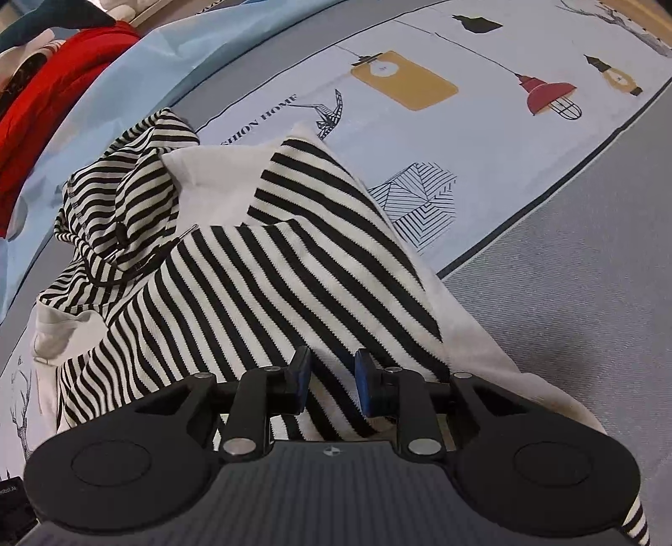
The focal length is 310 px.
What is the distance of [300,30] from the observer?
37.4 centimetres

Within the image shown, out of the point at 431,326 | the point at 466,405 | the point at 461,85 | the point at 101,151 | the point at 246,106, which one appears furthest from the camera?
the point at 101,151

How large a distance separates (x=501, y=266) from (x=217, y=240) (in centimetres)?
19.8

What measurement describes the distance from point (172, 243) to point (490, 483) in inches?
11.43

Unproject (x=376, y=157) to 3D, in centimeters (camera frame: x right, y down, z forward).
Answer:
(3.4, -9.9, 23.3)

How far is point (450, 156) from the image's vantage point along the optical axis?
0.212m

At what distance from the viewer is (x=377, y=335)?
0.569 ft

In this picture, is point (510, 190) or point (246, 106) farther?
point (246, 106)

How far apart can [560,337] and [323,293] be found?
0.148 metres

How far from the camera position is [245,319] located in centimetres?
20.2

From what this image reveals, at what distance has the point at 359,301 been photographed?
7.22 inches

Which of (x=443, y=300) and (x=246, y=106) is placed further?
(x=246, y=106)

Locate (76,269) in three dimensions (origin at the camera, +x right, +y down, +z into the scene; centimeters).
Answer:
(-30.1, -1.6, 28.0)

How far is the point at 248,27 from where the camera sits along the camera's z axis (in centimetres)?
37.9

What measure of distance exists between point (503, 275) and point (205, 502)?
7.31 inches

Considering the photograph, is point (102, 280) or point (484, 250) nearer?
point (484, 250)

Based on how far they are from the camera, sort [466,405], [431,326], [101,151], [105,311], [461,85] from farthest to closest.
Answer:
[101,151] > [105,311] > [461,85] > [431,326] > [466,405]

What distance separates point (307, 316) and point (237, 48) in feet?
1.535

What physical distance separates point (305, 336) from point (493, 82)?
11.07 inches

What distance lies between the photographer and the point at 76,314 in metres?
0.271

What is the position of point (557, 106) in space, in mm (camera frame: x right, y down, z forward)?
(201, -159, 195)

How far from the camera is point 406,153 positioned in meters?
0.225

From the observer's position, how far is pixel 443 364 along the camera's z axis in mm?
158
